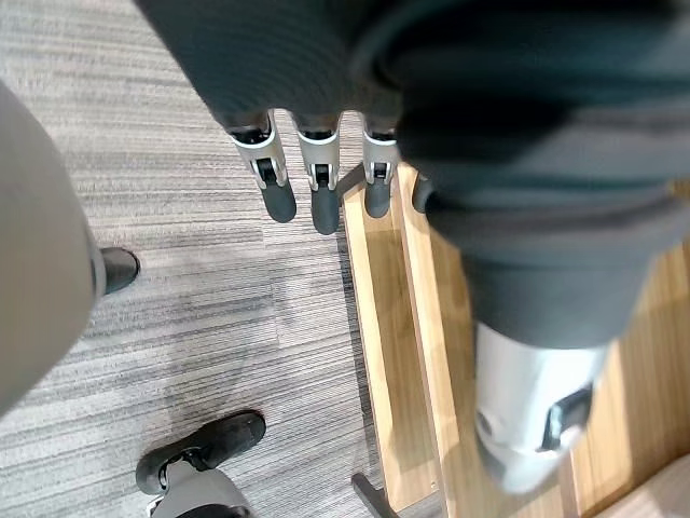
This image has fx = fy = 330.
**Question:** depth from camera for the surface at (73, 441)
Options: 123.9 cm | 26.4 cm | 44.2 cm | 74.0 cm
**Answer:** 44.2 cm

**Question:** The surface at (571, 484) or the surface at (202, 484): which one is nearer the camera?
Options: the surface at (202, 484) | the surface at (571, 484)
**Answer:** the surface at (571, 484)

**Question:** How much distance separates the camera from the surface at (414, 107)?
Options: 5.8 cm | 9.2 cm | 3.6 cm
**Answer:** 5.8 cm

**Question:** Estimate the true distance between the surface at (571, 484) and the surface at (206, 403).
Options: 190.8 cm | 48.3 cm | 95.9 cm
**Answer:** 48.3 cm

**Question:** Depth check: which is nearer the camera, the surface at (429, 199) or the surface at (182, 410)?
Options: the surface at (429, 199) | the surface at (182, 410)
**Answer:** the surface at (429, 199)

**Question:** What distance separates the surface at (73, 441) from the surface at (414, 107)?
Options: 86.3 cm | 30.9 cm | 43.5 cm | 61.3 cm
**Answer:** 61.3 cm

**Question:** At what distance from the camera does the surface at (206, 403) appear?
Options: 97.4 cm | 51.2 cm
**Answer:** 51.2 cm

